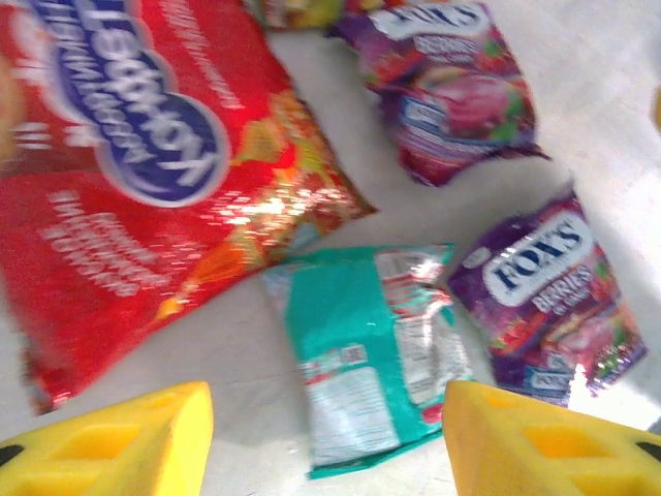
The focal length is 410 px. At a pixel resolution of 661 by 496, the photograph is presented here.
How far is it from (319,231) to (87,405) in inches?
7.35

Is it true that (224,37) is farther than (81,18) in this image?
Yes

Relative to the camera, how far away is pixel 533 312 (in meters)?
0.28

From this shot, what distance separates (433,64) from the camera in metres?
0.27

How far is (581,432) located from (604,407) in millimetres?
336

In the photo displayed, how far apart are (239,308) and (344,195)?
4.15 inches

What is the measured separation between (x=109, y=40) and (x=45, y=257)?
0.344 feet

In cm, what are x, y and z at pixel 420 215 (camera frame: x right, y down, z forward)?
(7.4, -2.6, 31.1)

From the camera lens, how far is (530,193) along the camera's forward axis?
1.089ft

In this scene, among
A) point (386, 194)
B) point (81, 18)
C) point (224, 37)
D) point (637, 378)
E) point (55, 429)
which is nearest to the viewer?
point (55, 429)

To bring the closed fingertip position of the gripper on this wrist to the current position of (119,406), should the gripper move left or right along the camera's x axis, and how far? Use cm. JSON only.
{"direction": "left", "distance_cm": 4.0}

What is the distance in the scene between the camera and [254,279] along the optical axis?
0.28 meters

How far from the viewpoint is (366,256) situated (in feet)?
0.87

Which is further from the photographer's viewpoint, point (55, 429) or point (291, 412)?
point (291, 412)

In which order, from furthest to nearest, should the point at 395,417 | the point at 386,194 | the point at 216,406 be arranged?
the point at 386,194, the point at 216,406, the point at 395,417

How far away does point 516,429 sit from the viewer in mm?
68

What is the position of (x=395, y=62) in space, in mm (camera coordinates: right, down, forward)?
(47, -126, 272)

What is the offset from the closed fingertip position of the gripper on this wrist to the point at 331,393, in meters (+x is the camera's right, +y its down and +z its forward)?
(0.003, 0.054, 0.158)

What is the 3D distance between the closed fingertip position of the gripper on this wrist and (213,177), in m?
0.15

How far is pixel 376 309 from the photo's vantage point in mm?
250

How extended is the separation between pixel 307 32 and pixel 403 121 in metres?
0.11

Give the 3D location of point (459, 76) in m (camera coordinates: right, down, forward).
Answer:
(0.092, -0.118, 0.276)

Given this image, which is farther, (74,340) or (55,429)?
(74,340)

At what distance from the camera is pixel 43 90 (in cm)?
16.8

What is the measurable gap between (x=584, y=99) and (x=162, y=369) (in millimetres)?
403

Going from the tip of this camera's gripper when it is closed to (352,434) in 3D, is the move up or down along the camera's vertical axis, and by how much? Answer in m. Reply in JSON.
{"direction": "down", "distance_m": 0.079}

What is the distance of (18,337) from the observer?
9.93 inches
